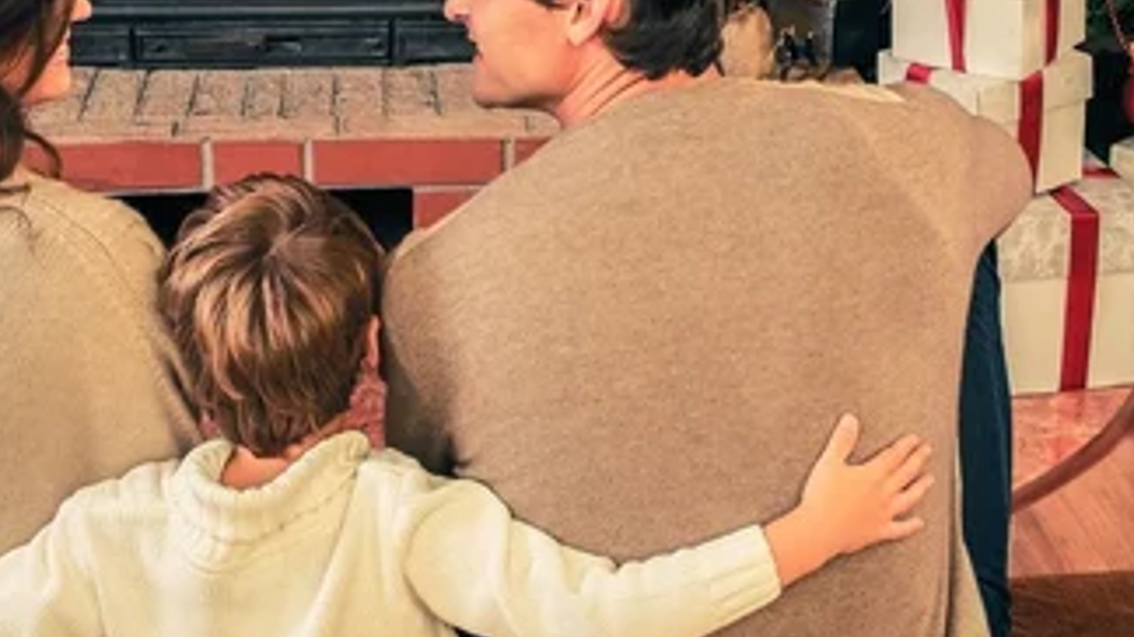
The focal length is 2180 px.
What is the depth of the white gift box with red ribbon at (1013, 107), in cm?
315.0
